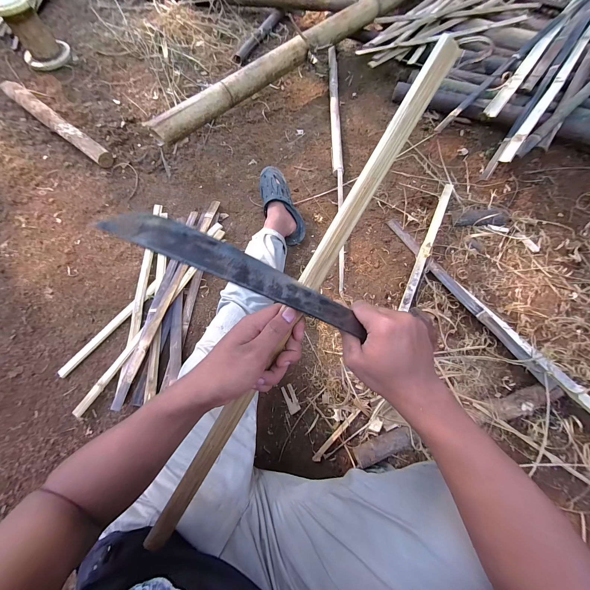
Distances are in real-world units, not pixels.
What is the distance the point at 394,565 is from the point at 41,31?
6.805ft

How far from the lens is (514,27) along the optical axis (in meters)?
1.120

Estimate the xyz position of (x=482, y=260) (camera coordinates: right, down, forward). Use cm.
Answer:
(63.4, -11.7, 84.9)

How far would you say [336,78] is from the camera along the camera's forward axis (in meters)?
1.092

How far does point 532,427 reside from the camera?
627 mm

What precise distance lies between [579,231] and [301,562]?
4.171 feet

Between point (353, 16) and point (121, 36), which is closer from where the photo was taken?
point (353, 16)

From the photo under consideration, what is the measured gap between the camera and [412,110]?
0.777 feet

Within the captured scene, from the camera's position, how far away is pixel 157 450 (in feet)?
0.844

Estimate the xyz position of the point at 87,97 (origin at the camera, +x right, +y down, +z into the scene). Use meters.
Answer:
(-0.917, -0.871, 1.106)

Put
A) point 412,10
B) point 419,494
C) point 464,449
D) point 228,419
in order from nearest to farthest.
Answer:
point 464,449 → point 228,419 → point 419,494 → point 412,10

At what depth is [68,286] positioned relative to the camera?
0.816 metres

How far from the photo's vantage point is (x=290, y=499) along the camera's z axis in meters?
0.409

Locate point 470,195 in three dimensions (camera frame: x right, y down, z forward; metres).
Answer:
(0.646, -0.366, 0.921)

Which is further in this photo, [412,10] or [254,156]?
[412,10]

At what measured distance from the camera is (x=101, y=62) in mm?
1171

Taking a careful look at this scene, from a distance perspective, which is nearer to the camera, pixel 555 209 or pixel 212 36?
pixel 555 209

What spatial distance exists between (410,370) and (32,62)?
1976mm

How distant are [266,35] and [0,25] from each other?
4.353 feet

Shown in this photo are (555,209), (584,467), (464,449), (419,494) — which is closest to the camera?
(464,449)

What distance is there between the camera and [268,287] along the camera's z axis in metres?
0.226

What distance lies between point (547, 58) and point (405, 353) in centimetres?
155.8

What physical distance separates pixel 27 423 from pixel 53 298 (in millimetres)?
364
